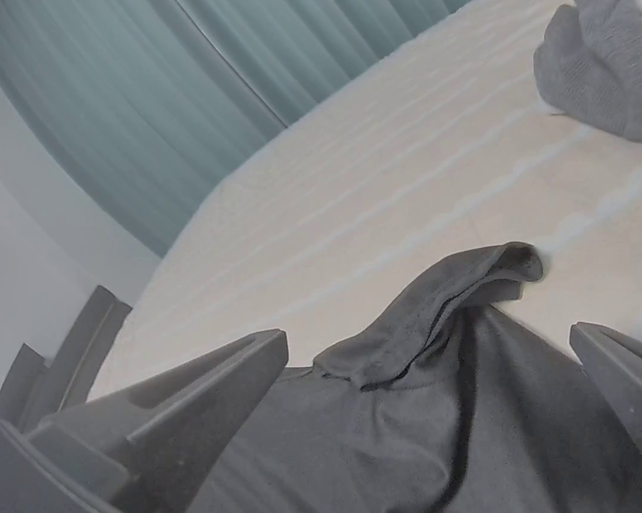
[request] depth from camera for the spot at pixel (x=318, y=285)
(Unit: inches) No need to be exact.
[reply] approx. 13 inches
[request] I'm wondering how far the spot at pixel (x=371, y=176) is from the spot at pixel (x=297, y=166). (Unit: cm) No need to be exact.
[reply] approx. 34 centimetres
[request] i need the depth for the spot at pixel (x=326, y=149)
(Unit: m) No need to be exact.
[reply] approx. 0.62 metres
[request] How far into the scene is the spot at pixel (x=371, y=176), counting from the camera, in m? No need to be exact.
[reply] approx. 0.39 metres
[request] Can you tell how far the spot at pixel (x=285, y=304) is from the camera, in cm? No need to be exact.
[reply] approx. 35 centimetres
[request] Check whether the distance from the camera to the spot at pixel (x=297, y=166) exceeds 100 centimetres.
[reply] nope
